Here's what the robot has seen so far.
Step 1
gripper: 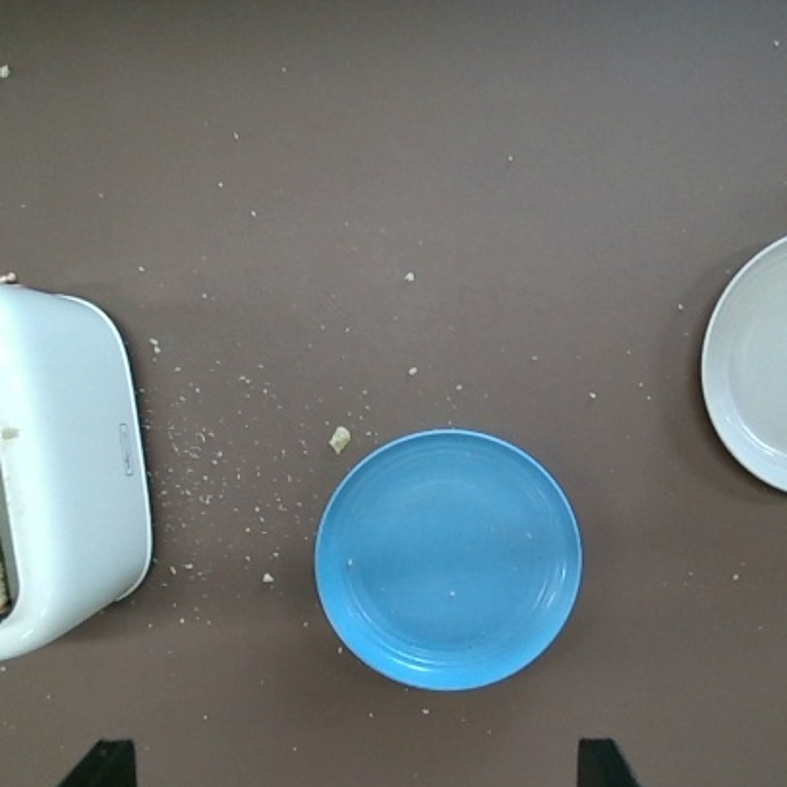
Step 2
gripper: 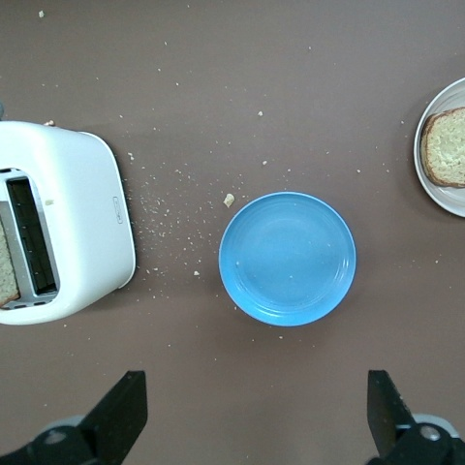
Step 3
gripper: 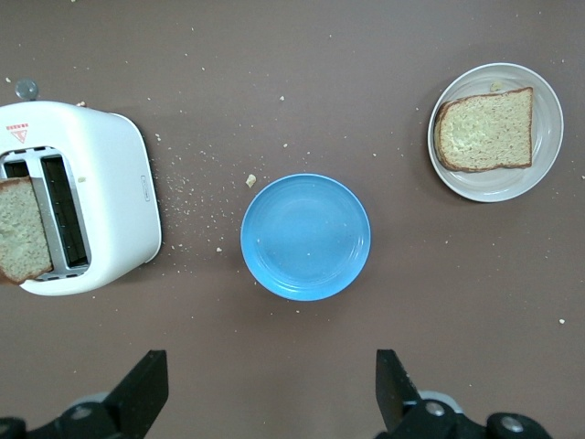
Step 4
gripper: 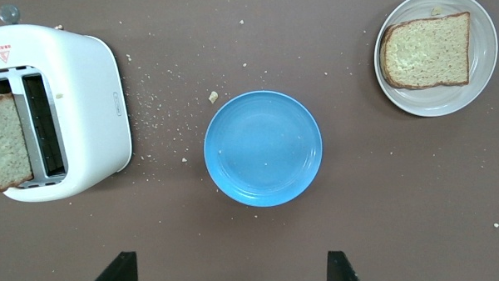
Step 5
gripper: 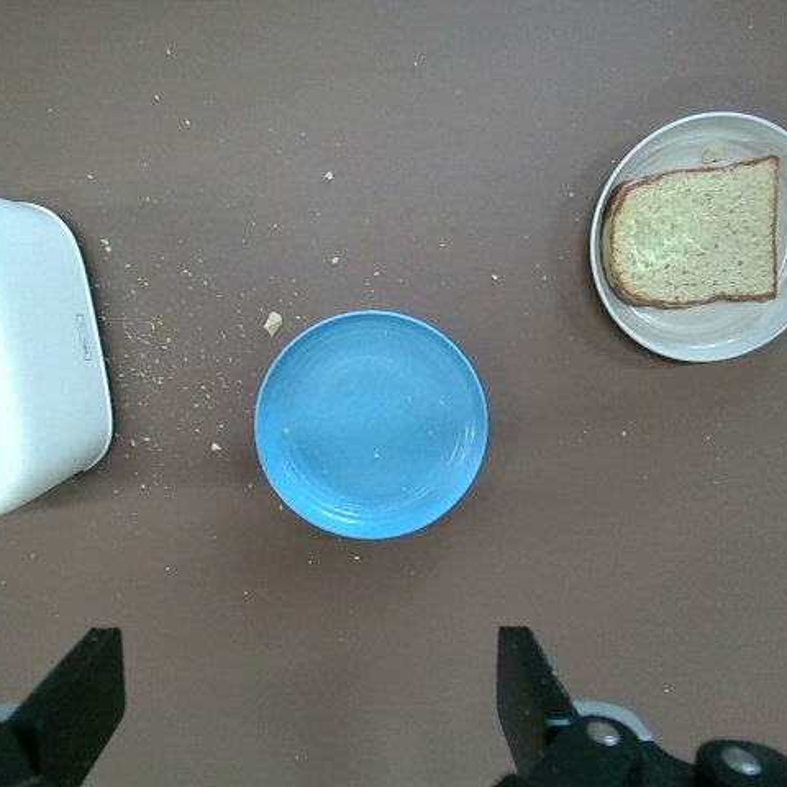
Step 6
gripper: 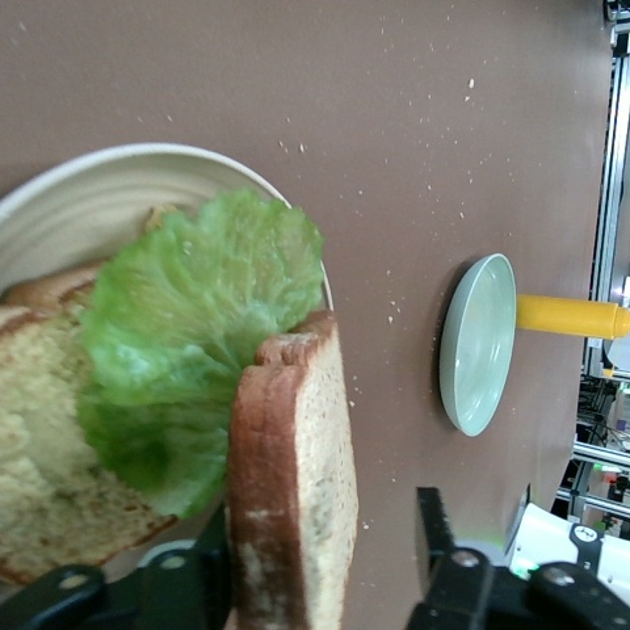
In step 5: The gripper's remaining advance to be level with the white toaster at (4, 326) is 24.5 cm.
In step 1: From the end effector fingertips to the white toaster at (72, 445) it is 34.9 cm.
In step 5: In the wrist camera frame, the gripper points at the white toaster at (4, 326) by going up.
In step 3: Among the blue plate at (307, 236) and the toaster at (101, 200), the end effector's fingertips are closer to the toaster.
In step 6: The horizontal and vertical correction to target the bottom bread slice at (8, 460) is 9.7 cm to the left and 2.2 cm up.
